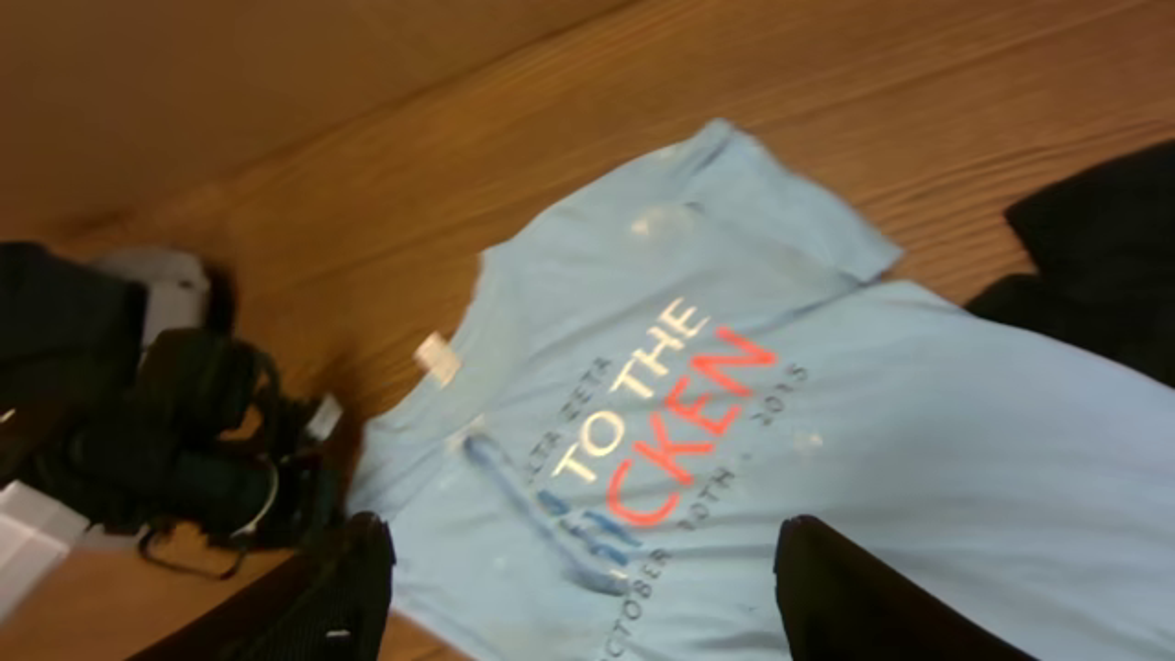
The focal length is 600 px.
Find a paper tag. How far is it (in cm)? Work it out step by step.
Pixel: (434, 355)
Opposite edges: (422, 342), (455, 375)
Apparent span = √((455 − 422)² + (375 − 342)²) = 47 px
Actual span ≈ 4.4 cm
Depth = focal length × actual span ÷ apparent span = 600 × 4.4 ÷ 47 = 56.2 cm
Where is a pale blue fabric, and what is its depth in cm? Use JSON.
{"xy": [931, 428], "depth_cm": 42.7}
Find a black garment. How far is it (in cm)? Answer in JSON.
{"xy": [1095, 223], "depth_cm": 40.8}
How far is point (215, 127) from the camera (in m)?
0.613
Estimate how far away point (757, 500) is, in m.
0.460
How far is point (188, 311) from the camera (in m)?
0.594
